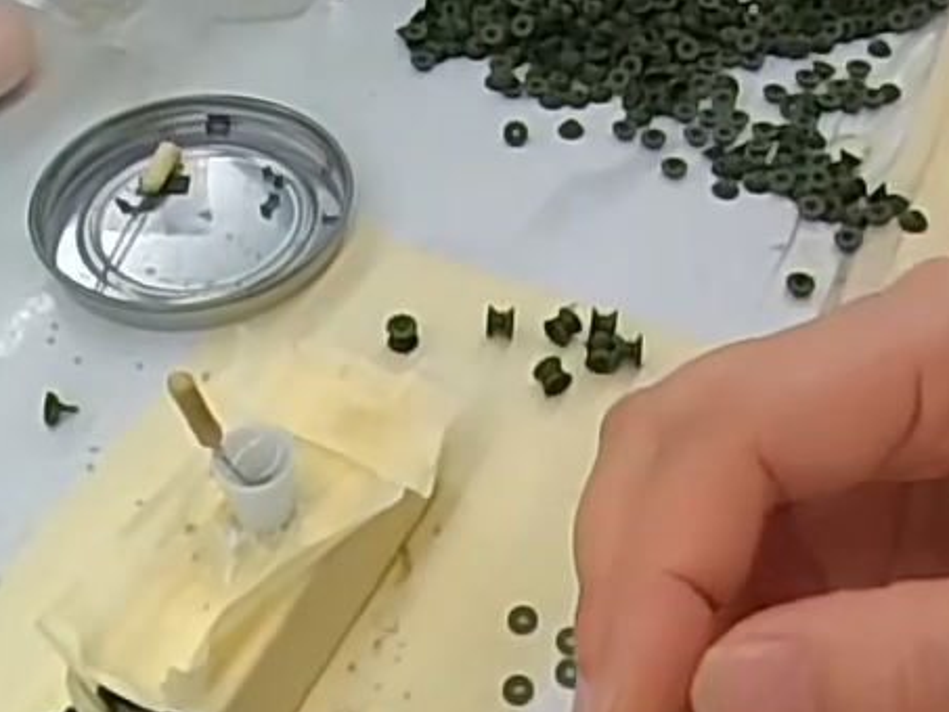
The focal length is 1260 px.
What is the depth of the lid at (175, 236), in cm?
32.8
